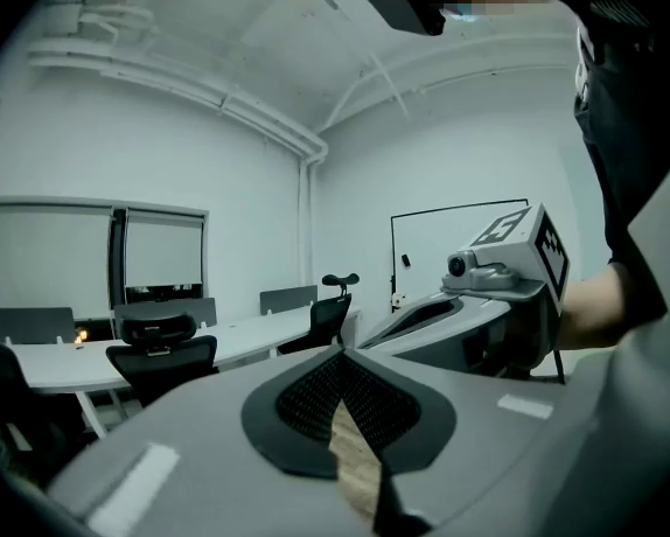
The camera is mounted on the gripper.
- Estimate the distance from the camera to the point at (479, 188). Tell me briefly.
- The point at (479, 188) sits about 4.4 ft away.
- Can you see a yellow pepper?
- no
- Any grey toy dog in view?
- no
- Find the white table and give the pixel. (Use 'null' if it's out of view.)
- (248, 336)
